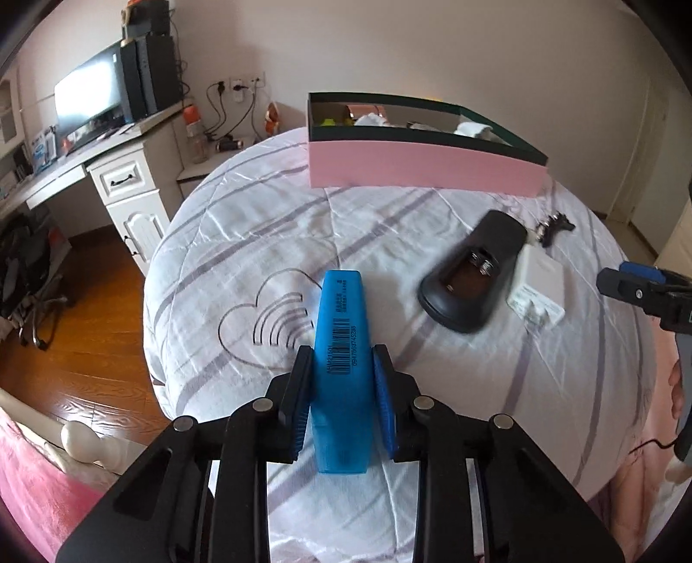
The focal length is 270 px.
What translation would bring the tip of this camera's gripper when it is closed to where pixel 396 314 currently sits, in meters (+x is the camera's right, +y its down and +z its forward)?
(0.031, -0.019, 0.009)

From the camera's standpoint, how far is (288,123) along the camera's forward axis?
1.13 metres

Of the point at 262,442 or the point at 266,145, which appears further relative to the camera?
the point at 266,145

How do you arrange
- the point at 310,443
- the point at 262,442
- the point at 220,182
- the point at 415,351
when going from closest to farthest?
the point at 262,442 → the point at 310,443 → the point at 415,351 → the point at 220,182

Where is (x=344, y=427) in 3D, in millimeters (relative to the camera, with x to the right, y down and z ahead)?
(2, 52, 87)

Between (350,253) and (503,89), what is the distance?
5.547ft

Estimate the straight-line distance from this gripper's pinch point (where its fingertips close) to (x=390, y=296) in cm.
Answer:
4.4

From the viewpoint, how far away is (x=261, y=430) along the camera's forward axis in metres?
0.06

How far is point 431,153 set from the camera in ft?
0.71

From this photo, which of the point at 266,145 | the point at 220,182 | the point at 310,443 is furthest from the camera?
the point at 266,145

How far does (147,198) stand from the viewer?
767 millimetres

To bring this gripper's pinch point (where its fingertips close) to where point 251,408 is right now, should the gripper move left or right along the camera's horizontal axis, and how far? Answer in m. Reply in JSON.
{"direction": "left", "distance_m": 0.025}

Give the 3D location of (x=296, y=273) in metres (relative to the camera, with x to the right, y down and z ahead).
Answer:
(-0.025, -0.006, 0.156)

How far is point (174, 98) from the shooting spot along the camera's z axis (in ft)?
2.57

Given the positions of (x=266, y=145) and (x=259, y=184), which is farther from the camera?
(x=266, y=145)

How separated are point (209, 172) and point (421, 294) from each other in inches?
41.08

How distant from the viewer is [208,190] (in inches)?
9.07

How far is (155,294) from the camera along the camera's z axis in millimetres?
149

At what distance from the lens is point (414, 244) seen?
0.587 ft

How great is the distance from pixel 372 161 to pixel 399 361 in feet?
0.58

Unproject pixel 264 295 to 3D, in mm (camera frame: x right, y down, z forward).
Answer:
(-42, 6, 145)

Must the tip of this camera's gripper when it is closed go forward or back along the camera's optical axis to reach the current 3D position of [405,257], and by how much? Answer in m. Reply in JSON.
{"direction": "forward", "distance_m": 0.040}

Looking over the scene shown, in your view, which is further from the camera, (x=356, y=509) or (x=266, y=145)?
(x=266, y=145)

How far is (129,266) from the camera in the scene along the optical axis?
3.774 ft

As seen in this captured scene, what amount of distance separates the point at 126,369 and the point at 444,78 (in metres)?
2.02

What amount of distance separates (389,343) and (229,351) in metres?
0.08

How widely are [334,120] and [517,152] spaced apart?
0.29 metres
